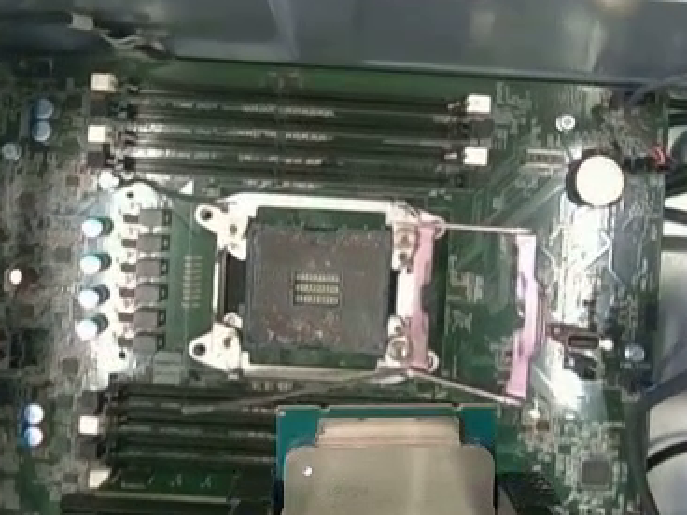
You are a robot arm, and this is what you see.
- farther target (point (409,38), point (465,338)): Point (465,338)
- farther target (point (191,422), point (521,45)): Point (191,422)
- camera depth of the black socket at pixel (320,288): 30.6 centimetres
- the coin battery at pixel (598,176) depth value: 30.4 centimetres
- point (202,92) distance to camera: 30.4 centimetres
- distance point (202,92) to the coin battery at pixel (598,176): 16.8 centimetres
